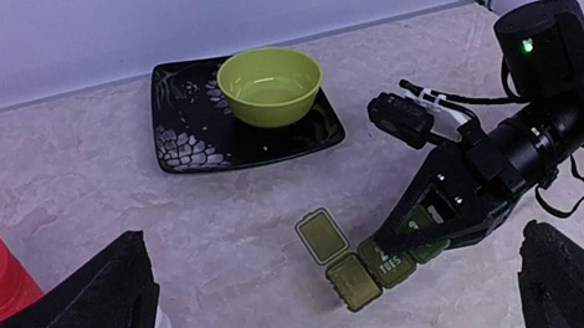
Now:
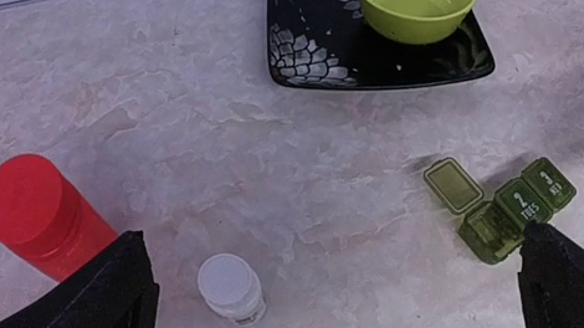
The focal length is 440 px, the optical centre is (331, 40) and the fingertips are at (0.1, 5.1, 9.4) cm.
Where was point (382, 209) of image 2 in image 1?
[265, 260]
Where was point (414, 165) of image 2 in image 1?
[287, 223]
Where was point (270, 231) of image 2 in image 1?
[176, 288]
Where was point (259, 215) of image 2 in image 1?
[165, 277]
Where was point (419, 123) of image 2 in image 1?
[288, 190]
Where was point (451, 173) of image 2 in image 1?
[321, 222]
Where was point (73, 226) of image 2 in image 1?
[18, 287]
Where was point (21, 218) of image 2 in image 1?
out of view
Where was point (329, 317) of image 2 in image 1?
out of view
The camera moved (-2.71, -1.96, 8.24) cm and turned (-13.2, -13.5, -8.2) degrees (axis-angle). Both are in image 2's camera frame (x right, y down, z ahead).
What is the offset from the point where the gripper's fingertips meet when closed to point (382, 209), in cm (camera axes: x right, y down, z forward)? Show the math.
Match in image 1: (265, 260)
Lens distortion: too large to triangulate
Depth by eye ≈ 29.0 cm
Right of the camera ≈ 3.6 cm
Down from the camera ≈ 11.8 cm
From the fingertips = (right, down, depth) - fingertips = (3.6, 11.8, 29.0) - (0.1, 5.1, 9.4) = (3.5, 6.7, 19.6) cm
Would closing now pinch that exact spot? no
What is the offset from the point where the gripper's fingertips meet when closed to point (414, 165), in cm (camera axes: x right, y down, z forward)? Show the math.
Match in image 1: (287, 223)
Lens distortion: too large to triangulate
Depth by eye ≈ 31.7 cm
Right of the camera ≈ 6.3 cm
Down from the camera ≈ 9.4 cm
From the fingertips = (right, down, depth) - fingertips = (6.3, 9.4, 31.7) - (0.1, 5.1, 9.4) = (6.2, 4.3, 22.3) cm
Would closing now pinch that exact spot? no
